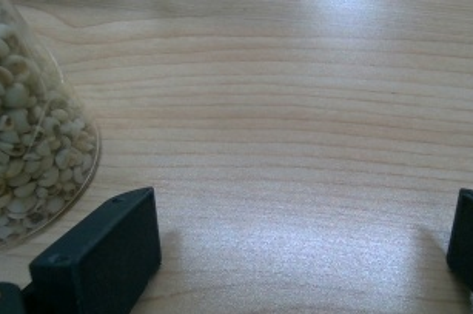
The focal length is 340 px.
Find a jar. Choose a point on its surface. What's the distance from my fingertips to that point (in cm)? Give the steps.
Where the fingertips would meet: pixel (299, 209), depth ≈ 11.2 cm
Jar: pixel (23, 139), depth ≈ 8.5 cm
Forward = object depth - fingertip depth = 8.5 - 11.2 = -2.7 cm
Right of the fingertips ≈ -7.3 cm
Down from the fingertips ≈ -2.0 cm
Distance = sqrt(forward^2 + right^2 + down^2) = sqrt((-2.7)^2 + (-7.3)^2 + (-2.0)^2) = 8.0 cm
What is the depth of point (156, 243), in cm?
8.8
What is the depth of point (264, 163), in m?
0.115
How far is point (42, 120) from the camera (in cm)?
8.9
